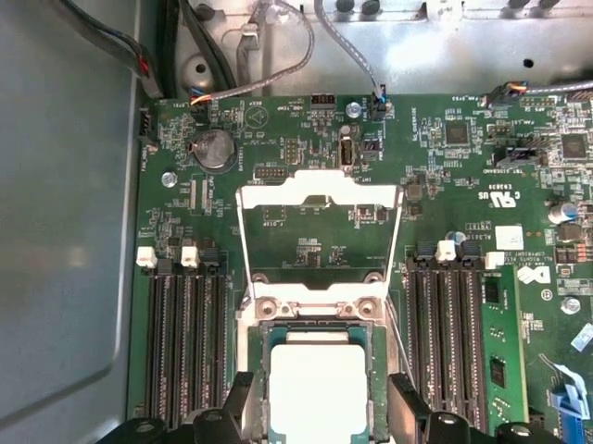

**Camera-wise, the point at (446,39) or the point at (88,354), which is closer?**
point at (88,354)

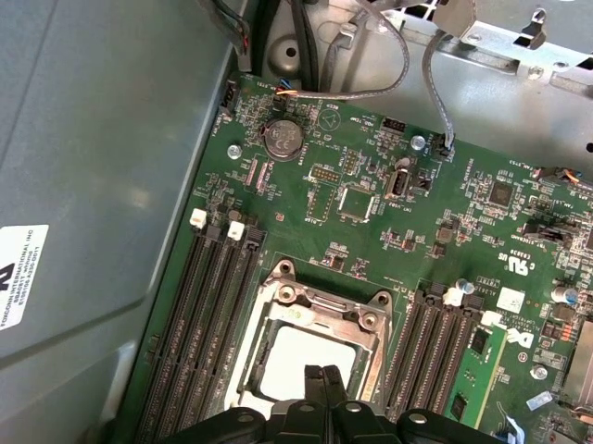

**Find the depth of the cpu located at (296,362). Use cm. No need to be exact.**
19

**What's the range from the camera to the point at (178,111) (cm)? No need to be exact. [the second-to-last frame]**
19

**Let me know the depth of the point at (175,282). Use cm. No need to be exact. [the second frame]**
20

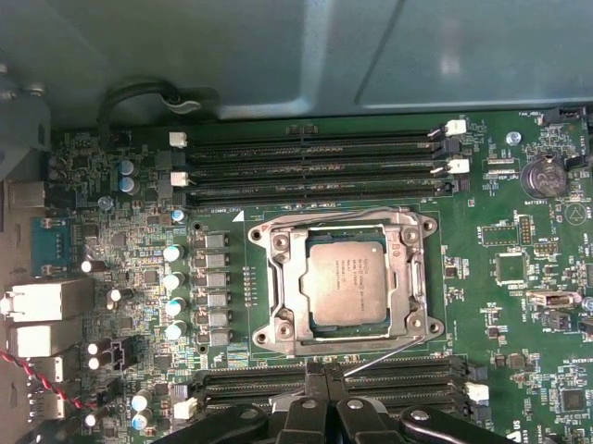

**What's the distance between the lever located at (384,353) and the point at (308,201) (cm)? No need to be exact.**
9

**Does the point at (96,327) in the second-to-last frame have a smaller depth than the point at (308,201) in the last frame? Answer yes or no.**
yes

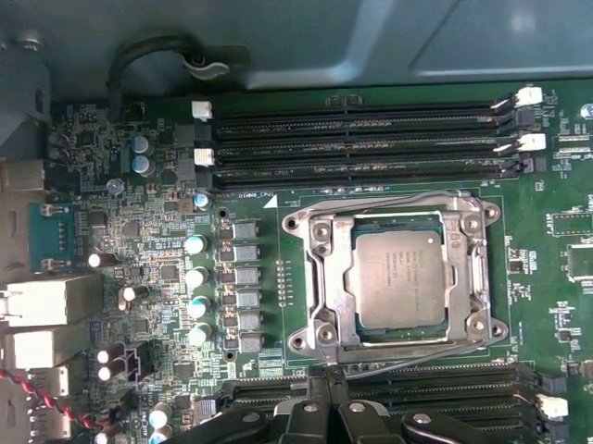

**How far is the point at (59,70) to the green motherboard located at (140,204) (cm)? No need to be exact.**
6

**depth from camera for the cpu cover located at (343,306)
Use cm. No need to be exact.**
16

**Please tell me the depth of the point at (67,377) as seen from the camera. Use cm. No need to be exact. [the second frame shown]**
14

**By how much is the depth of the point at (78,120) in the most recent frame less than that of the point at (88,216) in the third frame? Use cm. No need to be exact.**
3

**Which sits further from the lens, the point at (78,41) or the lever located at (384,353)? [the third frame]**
lever located at (384,353)

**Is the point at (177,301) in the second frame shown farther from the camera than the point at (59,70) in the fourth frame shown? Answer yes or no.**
yes

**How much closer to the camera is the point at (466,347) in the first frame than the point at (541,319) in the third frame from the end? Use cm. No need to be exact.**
3

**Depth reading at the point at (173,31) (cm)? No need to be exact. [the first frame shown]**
22

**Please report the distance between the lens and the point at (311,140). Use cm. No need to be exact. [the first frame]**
19

